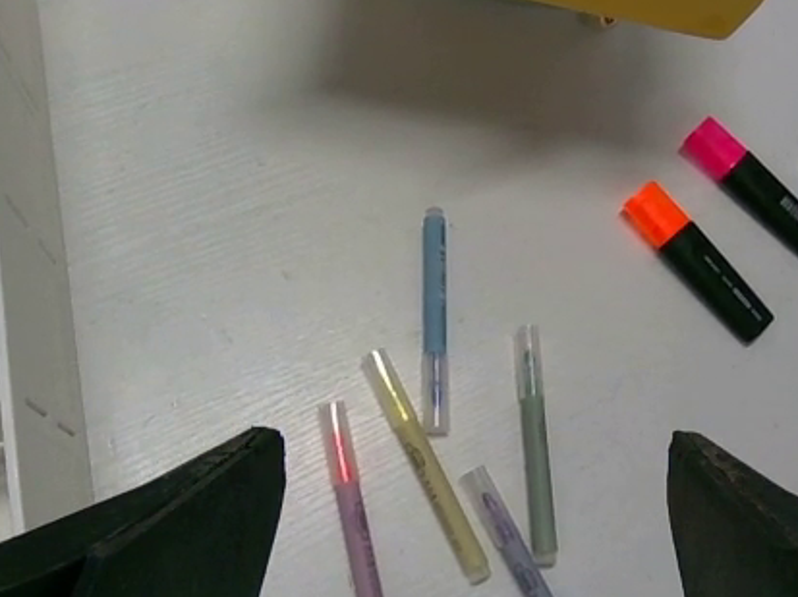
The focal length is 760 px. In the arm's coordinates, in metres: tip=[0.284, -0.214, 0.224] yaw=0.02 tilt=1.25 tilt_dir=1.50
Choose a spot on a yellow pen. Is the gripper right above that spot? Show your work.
Yellow pen: pixel (431, 485)
Going straight down, the gripper lands at: (368, 556)
Offset right in the image: about 0.028 m
Offset up in the image: about 0.033 m
Image right, in the arm's axes = (cos(yaw), sin(yaw)) = (cos(0.02), sin(0.02)) = (1.000, 0.020)
Image up, in the arm's axes = (-sin(yaw), cos(yaw)) = (-0.020, 1.000)
Move = offset right * image right + offset up * image up = 0.028 * (1.000, 0.020) + 0.033 * (-0.020, 1.000) = (0.027, 0.034) m
New position = tip + move = (0.284, -0.214) + (0.027, 0.034) = (0.311, -0.180) m
Length of the move = sqrt(0.027^2 + 0.034^2) = 0.043 m
Lined up (within 0.02 m)? 0.043 >= 0.02, so no
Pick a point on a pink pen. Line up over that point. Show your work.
Pink pen: pixel (358, 530)
Going straight down, the gripper lands at: (368, 556)
Offset right in the image: about -0.005 m
Offset up in the image: about 0.011 m
Image right, in the arm's axes = (cos(yaw), sin(yaw)) = (cos(0.02), sin(0.02)) = (1.000, 0.020)
Image up, in the arm's axes = (-sin(yaw), cos(yaw)) = (-0.020, 1.000)
Move = offset right * image right + offset up * image up = -0.005 * (1.000, 0.020) + 0.011 * (-0.020, 1.000) = (-0.005, 0.011) m
New position = tip + move = (0.284, -0.214) + (-0.005, 0.011) = (0.279, -0.203) m
Length of the move = sqrt((-0.005)^2 + 0.011^2) = 0.012 m
Lined up before moving (within 0.02 m)? 0.012 < 0.02, so yes
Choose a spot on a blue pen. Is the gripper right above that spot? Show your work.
Blue pen: pixel (435, 321)
Going straight down, the gripper lands at: (368, 556)
Offset right in the image: about 0.025 m
Offset up in the image: about 0.116 m
Image right, in the arm's axes = (cos(yaw), sin(yaw)) = (cos(0.02), sin(0.02)) = (1.000, 0.020)
Image up, in the arm's axes = (-sin(yaw), cos(yaw)) = (-0.020, 1.000)
Move = offset right * image right + offset up * image up = 0.025 * (1.000, 0.020) + 0.116 * (-0.020, 1.000) = (0.023, 0.117) m
New position = tip + move = (0.284, -0.214) + (0.023, 0.117) = (0.307, -0.097) m
Length of the move = sqrt(0.023^2 + 0.117^2) = 0.119 m
Lined up (within 0.02 m)? 0.119 >= 0.02, so no
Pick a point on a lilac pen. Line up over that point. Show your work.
Lilac pen: pixel (530, 582)
Going straight down, the gripper lands at: (368, 556)
Offset right in the image: about 0.075 m
Offset up in the image: about -0.009 m
Image right, in the arm's axes = (cos(yaw), sin(yaw)) = (cos(0.02), sin(0.02)) = (1.000, 0.020)
Image up, in the arm's axes = (-sin(yaw), cos(yaw)) = (-0.020, 1.000)
Move = offset right * image right + offset up * image up = 0.075 * (1.000, 0.020) + (-0.009) * (-0.020, 1.000) = (0.075, -0.007) m
New position = tip + move = (0.284, -0.214) + (0.075, -0.007) = (0.359, -0.221) m
Length of the move = sqrt(0.075^2 + (-0.007)^2) = 0.075 m
Lined up before moving (within 0.02 m)? 0.075 >= 0.02, so no
